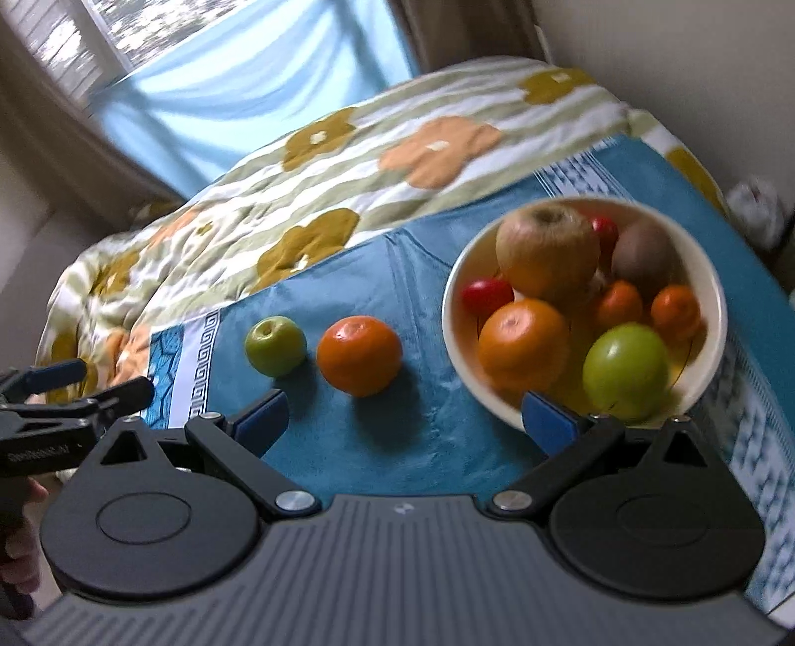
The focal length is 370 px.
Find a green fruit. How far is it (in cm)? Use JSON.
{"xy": [625, 368], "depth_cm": 16.5}
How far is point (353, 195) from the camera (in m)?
0.776
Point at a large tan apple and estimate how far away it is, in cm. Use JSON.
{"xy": [547, 245], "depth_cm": 21.4}
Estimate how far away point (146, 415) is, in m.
0.353
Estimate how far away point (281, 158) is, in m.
1.080
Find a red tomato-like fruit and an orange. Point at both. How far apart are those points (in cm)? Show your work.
Red tomato-like fruit: at (484, 297), depth ≈ 25.2 cm
Orange: at (360, 353), depth ≈ 24.8 cm
Gap across the image ≈ 9.3 cm
Depth gap = 25.2 - 24.8 = 0.4 cm
Straight-line distance = √(gap across the image² + depth gap²) = √(9.3² + 0.4²) = 9.3 cm
